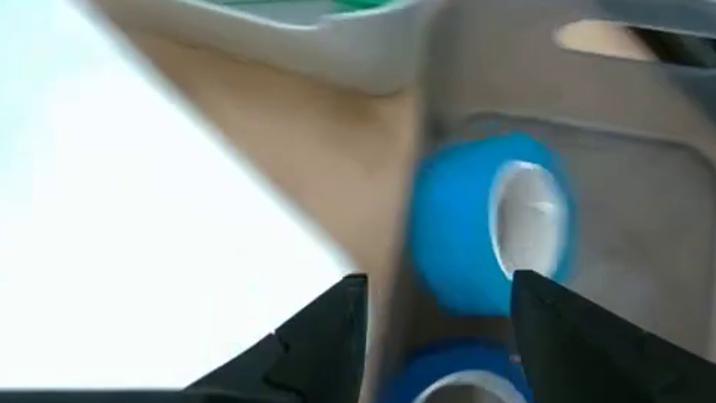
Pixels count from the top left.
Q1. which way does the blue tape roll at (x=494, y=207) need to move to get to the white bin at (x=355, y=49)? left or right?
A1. left

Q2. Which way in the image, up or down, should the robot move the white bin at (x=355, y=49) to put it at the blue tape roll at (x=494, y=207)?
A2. down

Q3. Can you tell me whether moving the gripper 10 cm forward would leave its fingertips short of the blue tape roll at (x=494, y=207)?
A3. no

